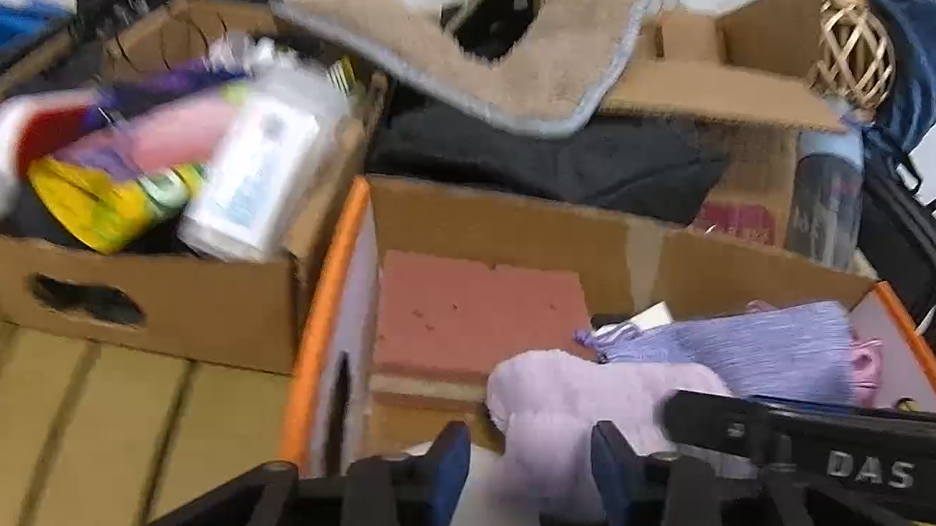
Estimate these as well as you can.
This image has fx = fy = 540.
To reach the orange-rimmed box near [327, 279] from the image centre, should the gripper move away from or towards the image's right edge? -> away from
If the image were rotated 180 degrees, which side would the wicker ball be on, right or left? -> left
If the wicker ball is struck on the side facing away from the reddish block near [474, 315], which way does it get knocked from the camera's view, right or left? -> left
